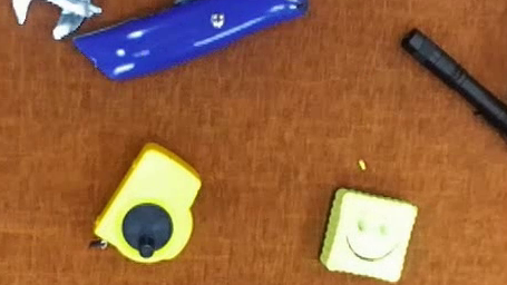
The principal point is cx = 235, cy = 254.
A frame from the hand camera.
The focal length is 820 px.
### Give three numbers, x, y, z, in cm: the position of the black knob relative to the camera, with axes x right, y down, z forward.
(-4.8, -1.5, 47.2)

